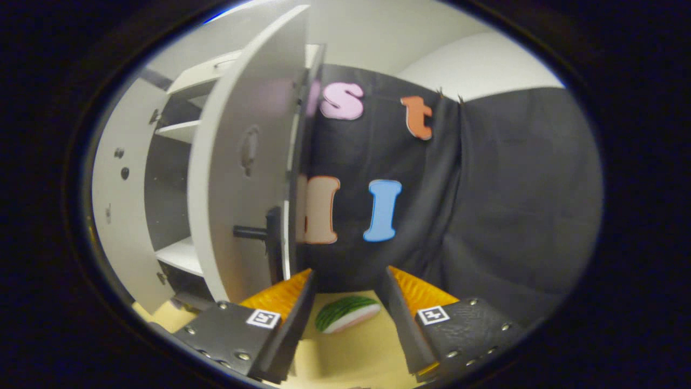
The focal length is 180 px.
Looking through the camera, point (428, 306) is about 7.2 cm away.
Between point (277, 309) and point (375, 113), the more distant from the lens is point (375, 113).
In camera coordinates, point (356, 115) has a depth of 66.7 cm.
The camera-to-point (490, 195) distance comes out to 62.7 cm.
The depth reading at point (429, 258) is 85.7 cm.
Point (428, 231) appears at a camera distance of 80.8 cm.
